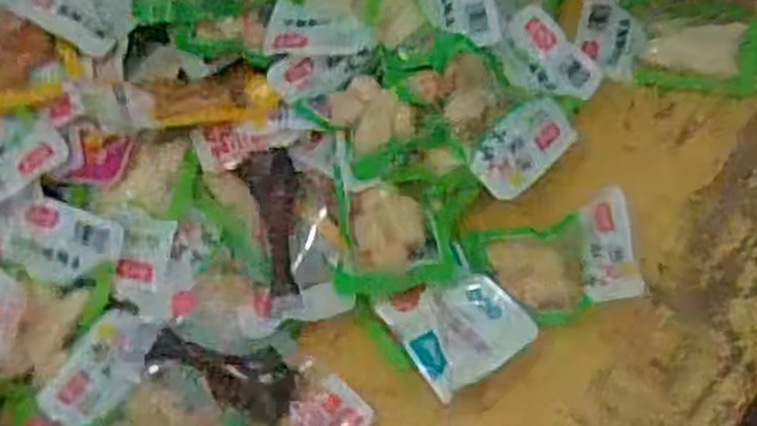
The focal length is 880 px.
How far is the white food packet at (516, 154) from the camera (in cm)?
59.9
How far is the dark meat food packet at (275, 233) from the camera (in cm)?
60.1
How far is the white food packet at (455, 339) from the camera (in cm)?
57.2
